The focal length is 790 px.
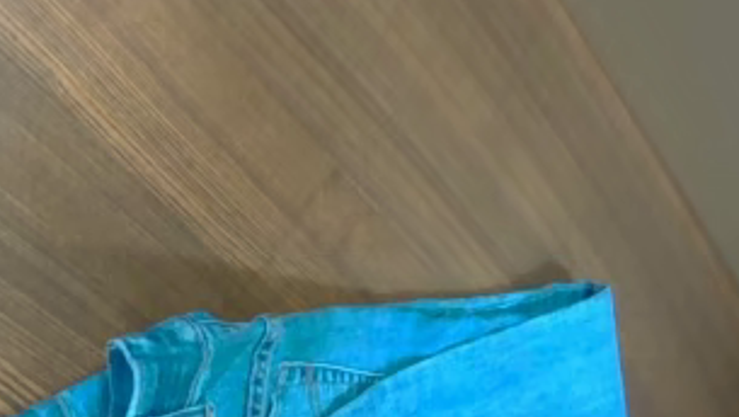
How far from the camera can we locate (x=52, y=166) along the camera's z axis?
0.373 m

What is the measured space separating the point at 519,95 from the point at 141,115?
1.065ft

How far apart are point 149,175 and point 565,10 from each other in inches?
16.26

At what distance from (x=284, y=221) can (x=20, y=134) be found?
0.164 metres

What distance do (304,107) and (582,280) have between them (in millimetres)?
304

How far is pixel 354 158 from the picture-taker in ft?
1.680

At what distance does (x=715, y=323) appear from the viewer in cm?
81.1

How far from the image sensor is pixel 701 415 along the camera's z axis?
2.559 feet

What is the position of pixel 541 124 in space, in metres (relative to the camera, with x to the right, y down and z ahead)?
(0.131, -0.064, 0.650)

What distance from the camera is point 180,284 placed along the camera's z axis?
416 mm

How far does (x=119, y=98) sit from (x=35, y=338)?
13.2 centimetres

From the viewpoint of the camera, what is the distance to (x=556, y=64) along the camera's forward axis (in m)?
0.669

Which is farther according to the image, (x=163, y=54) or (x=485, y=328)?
(x=485, y=328)

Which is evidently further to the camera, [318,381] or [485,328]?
[485,328]

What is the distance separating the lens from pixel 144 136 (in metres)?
0.410

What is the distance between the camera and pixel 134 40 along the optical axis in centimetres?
41.2

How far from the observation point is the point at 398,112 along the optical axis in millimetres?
544

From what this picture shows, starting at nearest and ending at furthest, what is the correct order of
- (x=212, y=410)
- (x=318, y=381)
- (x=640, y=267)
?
(x=212, y=410), (x=318, y=381), (x=640, y=267)

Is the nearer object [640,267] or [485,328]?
[485,328]

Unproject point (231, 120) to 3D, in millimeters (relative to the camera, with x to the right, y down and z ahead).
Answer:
(-80, -51, 450)

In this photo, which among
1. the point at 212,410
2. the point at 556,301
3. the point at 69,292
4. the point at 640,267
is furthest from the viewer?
the point at 640,267

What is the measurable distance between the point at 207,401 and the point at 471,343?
21.1cm

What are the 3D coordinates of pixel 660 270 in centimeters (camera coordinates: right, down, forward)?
(25.6, 5.7, 75.1)
